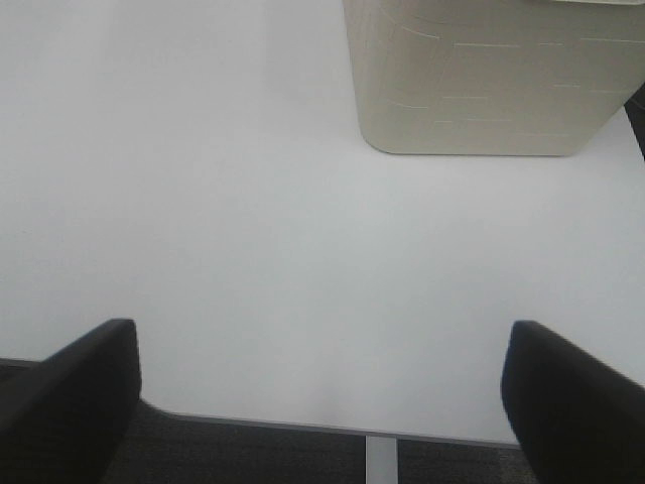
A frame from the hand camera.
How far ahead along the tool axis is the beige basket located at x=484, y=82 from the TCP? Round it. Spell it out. Twenty-four centimetres.
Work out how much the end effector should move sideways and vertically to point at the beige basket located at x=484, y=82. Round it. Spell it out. Right by eleven centimetres and up by four centimetres.
